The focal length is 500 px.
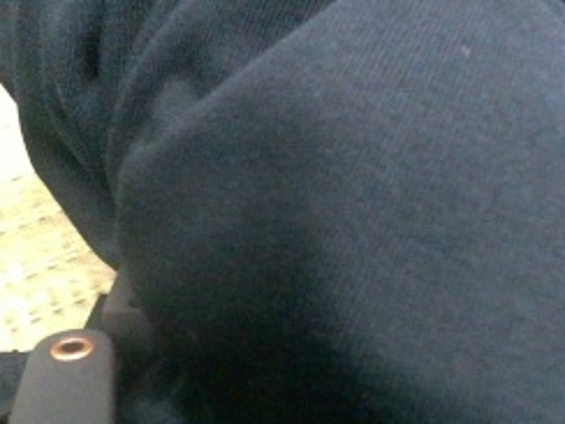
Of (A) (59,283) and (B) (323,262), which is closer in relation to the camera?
(B) (323,262)

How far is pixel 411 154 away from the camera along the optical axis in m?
0.059

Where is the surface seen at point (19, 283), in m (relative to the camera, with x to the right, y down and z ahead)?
(-0.128, 0.035, 0.228)

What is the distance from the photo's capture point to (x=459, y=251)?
0.059 m

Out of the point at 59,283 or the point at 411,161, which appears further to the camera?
the point at 59,283

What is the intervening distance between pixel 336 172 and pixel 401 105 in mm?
11

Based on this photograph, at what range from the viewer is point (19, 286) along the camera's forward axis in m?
0.228

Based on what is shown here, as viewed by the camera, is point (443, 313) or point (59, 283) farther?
point (59, 283)

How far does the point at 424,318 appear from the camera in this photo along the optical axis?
2.25 inches

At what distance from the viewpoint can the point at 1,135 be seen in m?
0.242

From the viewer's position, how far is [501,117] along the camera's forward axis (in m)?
0.062

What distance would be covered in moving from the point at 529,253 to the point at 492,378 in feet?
0.048

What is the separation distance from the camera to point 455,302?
0.190ft

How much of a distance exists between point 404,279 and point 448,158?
15 mm

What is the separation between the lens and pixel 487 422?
5.5 centimetres

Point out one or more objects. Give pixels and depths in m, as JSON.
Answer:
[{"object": "garment", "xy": [371, 244], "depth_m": 0.057}]

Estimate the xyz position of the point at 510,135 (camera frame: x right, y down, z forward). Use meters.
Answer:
(0.026, -0.009, 0.062)
